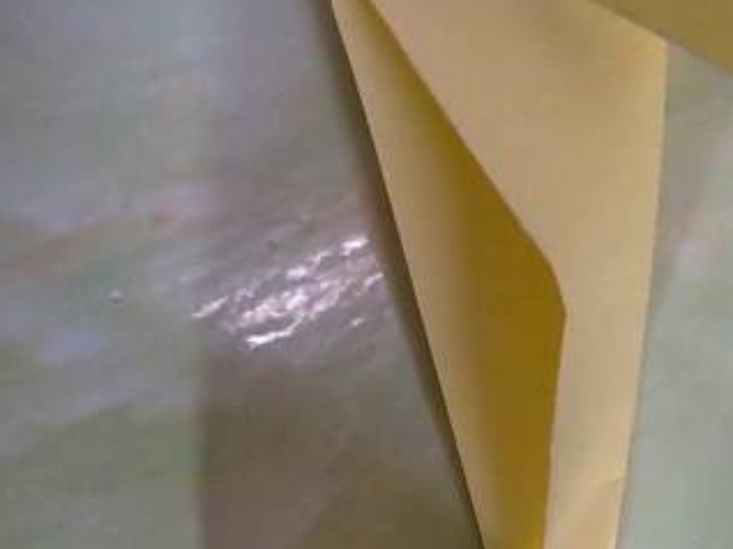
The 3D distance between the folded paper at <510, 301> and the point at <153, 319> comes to 3.1 centimeters.
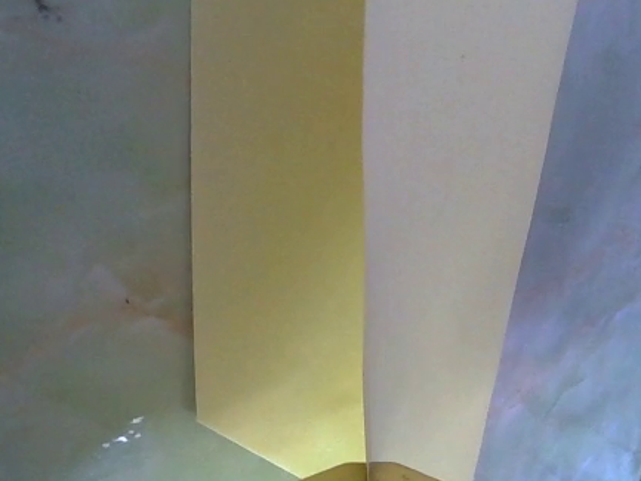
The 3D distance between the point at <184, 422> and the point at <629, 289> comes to 20.4 centimeters.
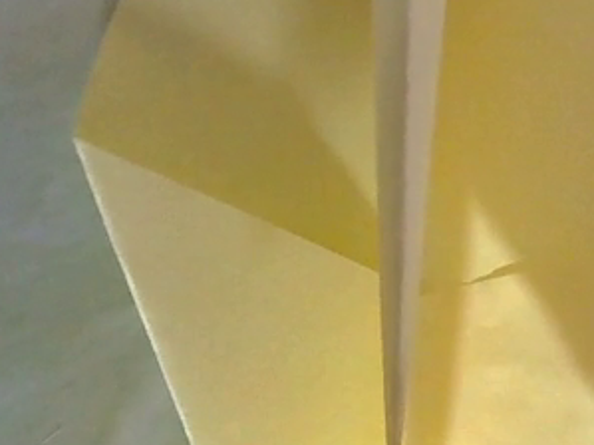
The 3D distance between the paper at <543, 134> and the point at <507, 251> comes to 1.4 centimeters.
